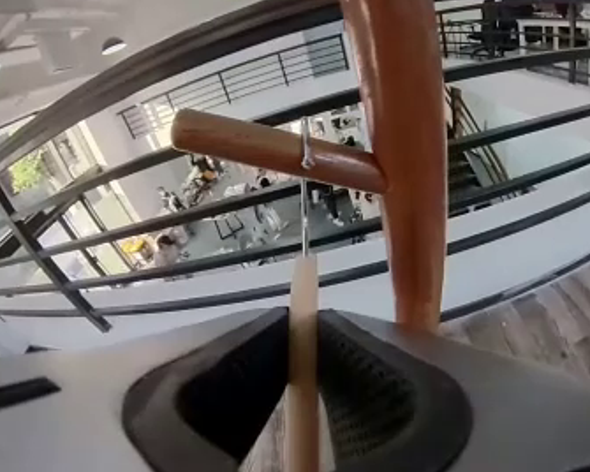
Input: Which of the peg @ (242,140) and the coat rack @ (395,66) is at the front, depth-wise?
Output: the coat rack
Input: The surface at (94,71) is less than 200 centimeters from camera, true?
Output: no
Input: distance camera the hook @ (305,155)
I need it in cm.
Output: 10.8 centimeters
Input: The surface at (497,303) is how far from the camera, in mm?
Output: 789 millimeters
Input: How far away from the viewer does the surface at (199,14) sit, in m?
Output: 3.992 meters
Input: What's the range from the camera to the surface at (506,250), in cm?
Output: 81.2 centimeters
